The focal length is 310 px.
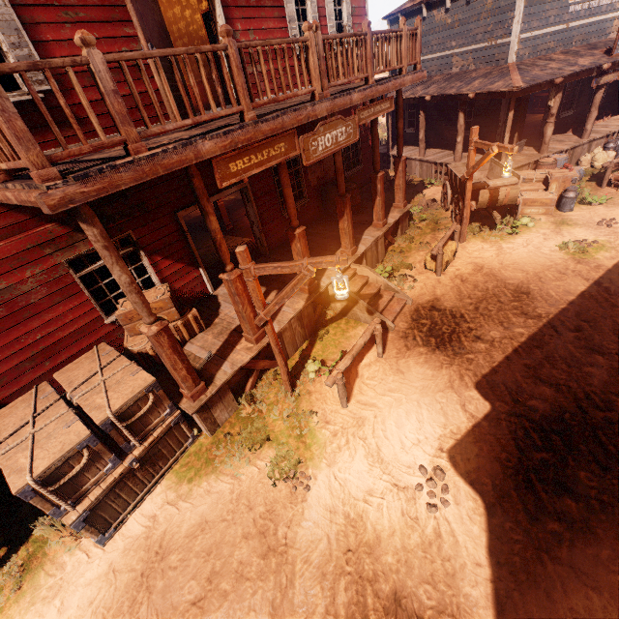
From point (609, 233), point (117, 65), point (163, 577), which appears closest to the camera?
point (163, 577)

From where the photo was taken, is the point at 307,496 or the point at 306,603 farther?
the point at 307,496

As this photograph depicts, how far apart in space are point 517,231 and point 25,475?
12.8 meters

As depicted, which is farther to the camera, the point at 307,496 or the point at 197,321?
the point at 197,321

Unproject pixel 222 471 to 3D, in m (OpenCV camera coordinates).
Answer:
(-1.54, 2.88, 5.50)

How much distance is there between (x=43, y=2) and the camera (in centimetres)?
489

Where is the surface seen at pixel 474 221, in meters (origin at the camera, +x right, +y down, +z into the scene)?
(5.97, -3.17, 11.20)

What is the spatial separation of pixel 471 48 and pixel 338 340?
14.7 m

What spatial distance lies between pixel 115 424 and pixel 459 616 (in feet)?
17.1

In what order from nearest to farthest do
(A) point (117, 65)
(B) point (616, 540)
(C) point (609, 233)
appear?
(B) point (616, 540)
(A) point (117, 65)
(C) point (609, 233)

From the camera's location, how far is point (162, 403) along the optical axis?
17.6 feet

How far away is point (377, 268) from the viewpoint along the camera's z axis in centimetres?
934

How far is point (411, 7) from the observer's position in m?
15.0

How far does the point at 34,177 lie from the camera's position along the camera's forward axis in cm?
304

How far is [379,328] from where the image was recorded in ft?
21.1

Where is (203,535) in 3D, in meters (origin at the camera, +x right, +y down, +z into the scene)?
(-1.62, 3.45, 4.73)

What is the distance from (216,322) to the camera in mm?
7492

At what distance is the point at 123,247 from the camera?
1338cm

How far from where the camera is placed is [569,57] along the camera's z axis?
12.0 metres

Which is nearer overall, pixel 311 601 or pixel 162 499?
pixel 311 601

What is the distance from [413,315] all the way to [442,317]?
0.68 meters

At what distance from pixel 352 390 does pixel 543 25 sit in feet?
52.6

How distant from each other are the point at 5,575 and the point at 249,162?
24.4 feet
